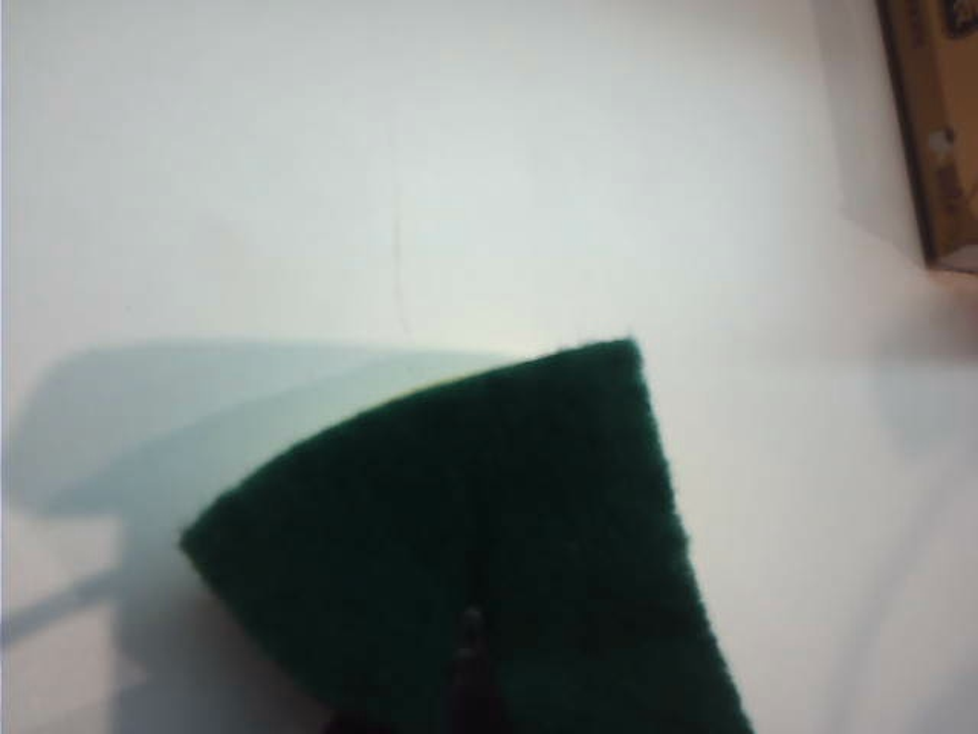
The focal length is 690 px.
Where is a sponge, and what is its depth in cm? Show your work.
Position in the image: (508, 493)
Endpoints: (270, 654), (682, 532)
Span in pixels = sqrt((682 - 270)^2 + (654 - 532)^2) = 430 px
Real span ≈ 5.8 cm
Distance from the camera = focal length * real span / span in pixels = 690 * 5.8 / 430 = 9.3 cm
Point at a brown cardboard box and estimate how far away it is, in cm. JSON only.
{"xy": [932, 34], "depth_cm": 18.6}
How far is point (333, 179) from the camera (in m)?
0.12
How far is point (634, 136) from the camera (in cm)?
15.3
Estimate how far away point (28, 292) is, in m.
0.10
